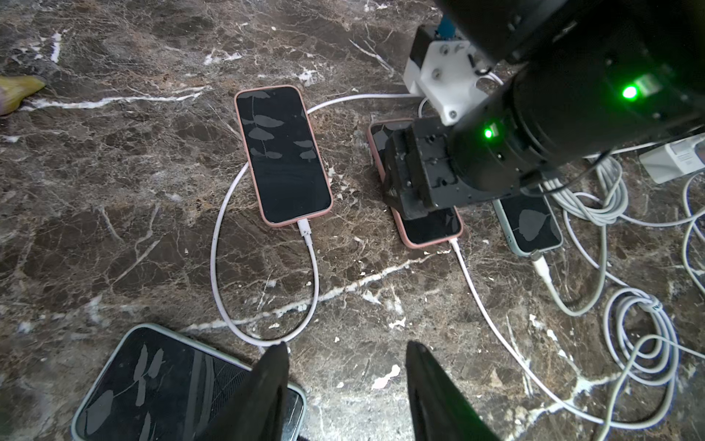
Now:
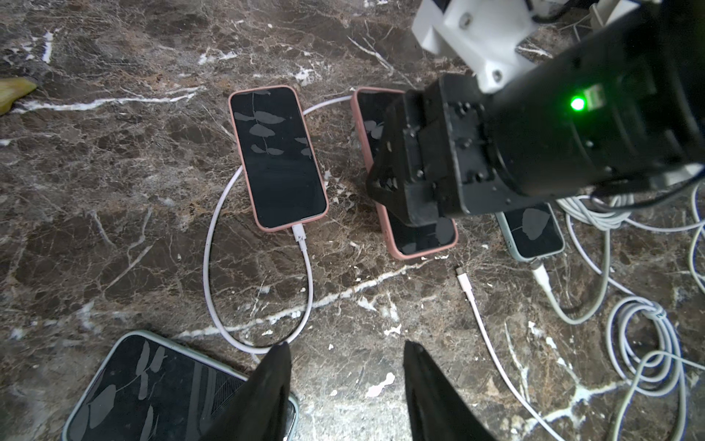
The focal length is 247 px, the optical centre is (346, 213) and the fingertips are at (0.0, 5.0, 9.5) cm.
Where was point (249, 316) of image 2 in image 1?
[256, 309]
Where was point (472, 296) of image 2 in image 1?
[474, 289]
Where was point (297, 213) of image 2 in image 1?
[302, 209]
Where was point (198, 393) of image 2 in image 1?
[207, 384]
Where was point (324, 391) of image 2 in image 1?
[331, 383]
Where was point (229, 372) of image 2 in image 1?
[237, 364]
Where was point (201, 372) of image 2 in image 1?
[210, 364]
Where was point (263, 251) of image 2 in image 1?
[269, 246]
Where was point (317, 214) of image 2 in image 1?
[321, 210]
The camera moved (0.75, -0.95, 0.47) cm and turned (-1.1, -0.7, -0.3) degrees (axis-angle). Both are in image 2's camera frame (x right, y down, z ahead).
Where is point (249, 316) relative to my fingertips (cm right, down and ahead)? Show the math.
In image 1: (256, 309)
Lens distortion: small
Corrected for the turn = (256, 309) rotated by (1.1, 0.7, 0.3) degrees = (260, 303)
Parallax in y = 303 - 316 = -13 px
Pixels from centre = 303 - 213 = 90 px
Depth = (focal length × move down - pixels from centre × move ahead) / parallax = (247 × (-0.95) - 90 × 0.47) / (-13) = (-234.65 - 42.3) / (-13) = -276.95 / (-13) = 21.3 cm
Right of the camera ≈ -8.4 cm
Down from the camera ≈ 8.3 cm
Offset = (right, down, depth) - fingertips = (-8.4, 8.3, 21.3) - (0.0, 5.0, 9.5) = (-8.4, 3.3, 11.8) cm
Between the fingers? no
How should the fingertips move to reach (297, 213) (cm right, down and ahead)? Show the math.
In image 1: (302, 209)
Lens distortion: small
Corrected for the turn = (302, 209) rotated by (1.1, 0.7, 0.3) degrees = (305, 204)
Parallax in y = 204 - 213 = -9 px, too small to triangulate
Depth ≈ 24.7 cm
Right of the camera = (x - centre x) × depth / focal length = (297 - 346) × 24.7 / 247 = -4.9 cm
Down from the camera = (y - centre y) × depth / focal length = (213 - 213) × 24.7 / 247 = 0.0 cm
Offset = (right, down, depth) - fingertips = (-4.9, 0.0, 24.7) - (0.0, 5.0, 9.5) = (-4.9, -5.0, 15.2) cm
Between the fingers? no
